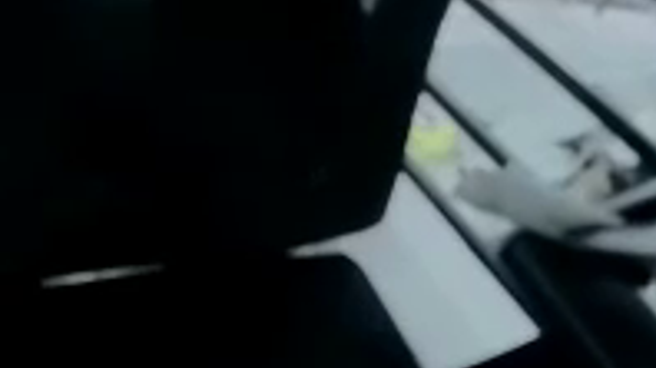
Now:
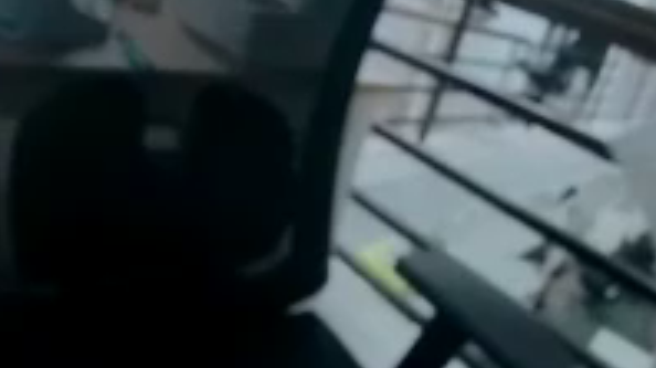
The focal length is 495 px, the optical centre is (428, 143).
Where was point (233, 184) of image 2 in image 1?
[243, 68]
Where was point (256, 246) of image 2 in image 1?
[277, 171]
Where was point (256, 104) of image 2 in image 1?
out of view
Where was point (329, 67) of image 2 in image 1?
out of view
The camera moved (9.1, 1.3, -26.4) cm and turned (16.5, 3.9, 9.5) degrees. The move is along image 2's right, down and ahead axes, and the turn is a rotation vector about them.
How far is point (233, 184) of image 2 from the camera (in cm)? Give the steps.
Match in image 1: (243, 68)
Lens distortion: too large to triangulate
Estimated depth ~ 55.5 cm
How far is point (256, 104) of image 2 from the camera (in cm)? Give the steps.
Match in image 1: out of view, so can't triangulate
Estimated depth ~ 55.4 cm
